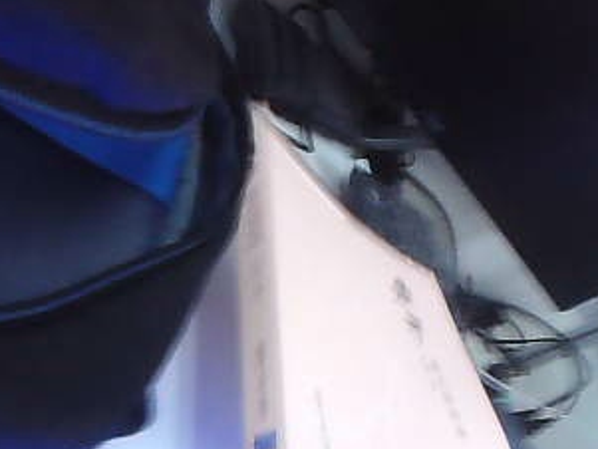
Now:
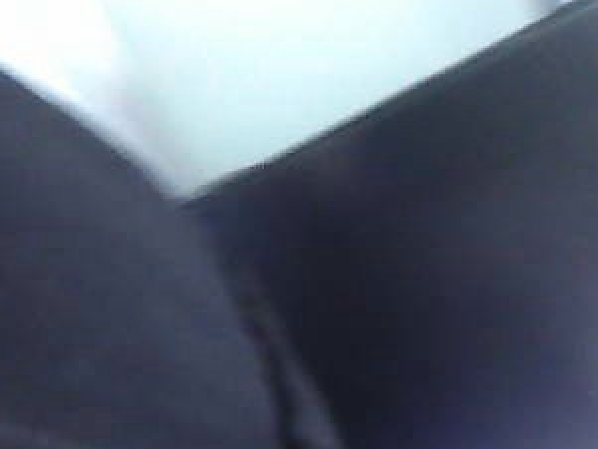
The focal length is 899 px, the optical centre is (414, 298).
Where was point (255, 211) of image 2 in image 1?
out of view
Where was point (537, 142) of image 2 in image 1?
out of view
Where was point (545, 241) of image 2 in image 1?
out of view
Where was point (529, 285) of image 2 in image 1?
out of view
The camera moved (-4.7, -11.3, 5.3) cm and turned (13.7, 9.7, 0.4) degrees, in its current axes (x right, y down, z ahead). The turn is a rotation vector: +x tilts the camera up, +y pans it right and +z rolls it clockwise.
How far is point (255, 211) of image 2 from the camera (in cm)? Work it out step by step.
Same point in image 1: out of view, so can't triangulate
Depth: about 46.3 cm
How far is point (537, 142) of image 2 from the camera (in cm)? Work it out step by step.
Same point in image 1: out of view, so can't triangulate
Depth: about 46.8 cm
